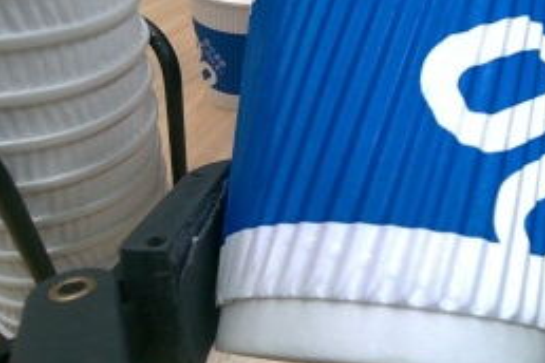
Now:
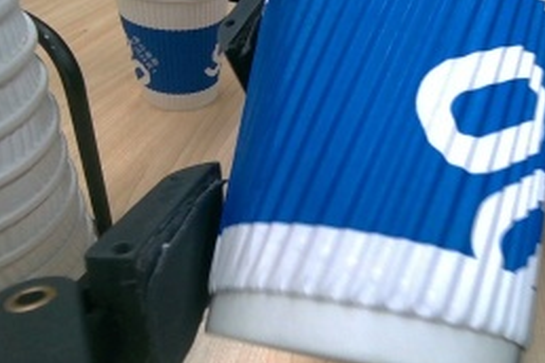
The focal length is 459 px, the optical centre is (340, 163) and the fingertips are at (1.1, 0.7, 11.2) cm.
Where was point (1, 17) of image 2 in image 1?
[128, 15]
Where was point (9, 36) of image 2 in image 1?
[131, 32]
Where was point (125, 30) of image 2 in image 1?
[197, 33]
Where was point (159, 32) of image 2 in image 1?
[229, 36]
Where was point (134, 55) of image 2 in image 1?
[203, 57]
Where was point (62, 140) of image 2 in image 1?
[157, 129]
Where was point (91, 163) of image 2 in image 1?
[179, 149]
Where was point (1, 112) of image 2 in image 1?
[119, 99]
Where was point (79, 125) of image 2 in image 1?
[172, 114]
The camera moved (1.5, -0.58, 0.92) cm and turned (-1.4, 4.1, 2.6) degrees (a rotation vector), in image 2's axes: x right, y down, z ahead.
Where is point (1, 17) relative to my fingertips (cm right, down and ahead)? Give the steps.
Match in image 1: (128, 15)
Lens distortion: small
With the camera's turn undone = (128, 15) rotated by (1.4, -4.1, -2.6) degrees = (78, 8)
Disparity in x = 78 - 1 = 77 px
Pixels from centre = 78 - 340 = -262 px
Depth = (focal length * move right - pixels from centre * move ahead) / disparity = (459 * 1.5 - (-262) * 0.92) / 77 = (688.5 - (-241.04)) / 77 = 929.54 / 77 = 12.1 cm
Right of the camera ≈ -9.1 cm
Down from the camera ≈ -3.9 cm
Offset = (right, down, depth) - fingertips = (-9.1, -3.9, 12.1) - (1.1, 0.7, 11.2) = (-10.2, -4.6, 0.9) cm
Between the fingers? no
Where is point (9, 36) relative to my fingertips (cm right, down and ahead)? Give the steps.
Match in image 1: (131, 32)
Lens distortion: small
With the camera's turn undone = (131, 32) rotated by (1.4, -4.1, -2.6) degrees = (82, 26)
Disparity in x = 82 - 9 = 73 px
Pixels from centre = 82 - 340 = -258 px
Depth = (focal length * move right - pixels from centre * move ahead) / disparity = (459 * 1.5 - (-258) * 0.92) / 73 = (688.5 - (-237.36)) / 73 = 925.86 / 73 = 12.7 cm
Right of the camera ≈ -9.3 cm
Down from the camera ≈ -3.6 cm
Offset = (right, down, depth) - fingertips = (-9.3, -3.6, 12.7) - (1.1, 0.7, 11.2) = (-10.4, -4.3, 1.5) cm
Between the fingers? no
